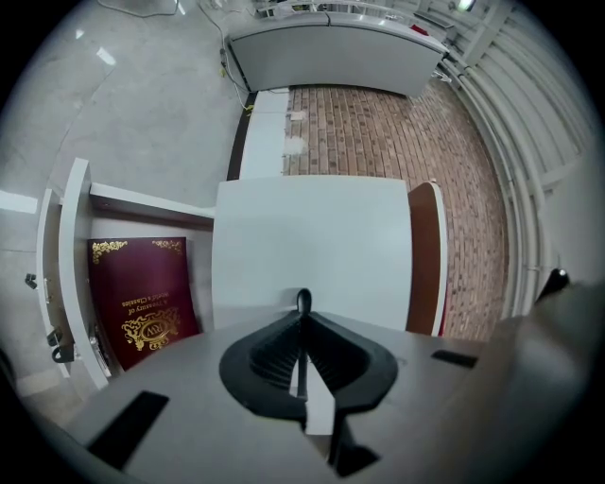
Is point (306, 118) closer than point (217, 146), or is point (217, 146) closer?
point (217, 146)

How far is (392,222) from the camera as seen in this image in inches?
4.13

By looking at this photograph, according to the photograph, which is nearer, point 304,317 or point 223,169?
point 304,317

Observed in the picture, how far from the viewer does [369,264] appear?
0.102m

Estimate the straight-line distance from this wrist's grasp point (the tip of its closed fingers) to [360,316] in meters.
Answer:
0.047

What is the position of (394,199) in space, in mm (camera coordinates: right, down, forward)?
(88, -38, 118)

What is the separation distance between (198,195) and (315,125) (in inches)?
34.21

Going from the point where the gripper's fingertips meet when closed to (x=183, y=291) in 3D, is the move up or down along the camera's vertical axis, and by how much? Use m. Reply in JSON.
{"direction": "down", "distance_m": 0.035}

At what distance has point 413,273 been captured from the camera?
0.632 ft

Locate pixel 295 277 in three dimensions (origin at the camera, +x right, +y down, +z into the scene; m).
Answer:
(-0.004, 0.027, 0.102)

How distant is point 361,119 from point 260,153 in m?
0.771

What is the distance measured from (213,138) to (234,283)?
901mm

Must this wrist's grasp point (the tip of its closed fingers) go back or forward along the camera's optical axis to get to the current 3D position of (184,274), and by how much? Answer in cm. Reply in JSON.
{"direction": "forward", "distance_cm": 9.4}

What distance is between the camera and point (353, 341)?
60 millimetres

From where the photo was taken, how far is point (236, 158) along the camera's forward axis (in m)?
0.800

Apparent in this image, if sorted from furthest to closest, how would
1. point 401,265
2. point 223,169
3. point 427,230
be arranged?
point 223,169, point 427,230, point 401,265

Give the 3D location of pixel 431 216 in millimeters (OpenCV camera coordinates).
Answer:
(181, -33, 157)

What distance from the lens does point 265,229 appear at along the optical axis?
106 mm

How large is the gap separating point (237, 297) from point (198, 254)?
8.83 inches

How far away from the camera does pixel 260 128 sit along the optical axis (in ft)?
2.709

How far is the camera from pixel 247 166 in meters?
0.797

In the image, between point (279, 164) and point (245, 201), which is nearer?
point (245, 201)

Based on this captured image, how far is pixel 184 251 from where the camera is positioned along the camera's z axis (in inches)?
8.19

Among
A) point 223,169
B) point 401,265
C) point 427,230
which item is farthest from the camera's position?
point 223,169

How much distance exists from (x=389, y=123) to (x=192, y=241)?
4.461 feet

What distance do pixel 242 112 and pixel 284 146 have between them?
503 millimetres

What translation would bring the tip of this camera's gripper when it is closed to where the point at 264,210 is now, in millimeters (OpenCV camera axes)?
(-40, -79, 9)
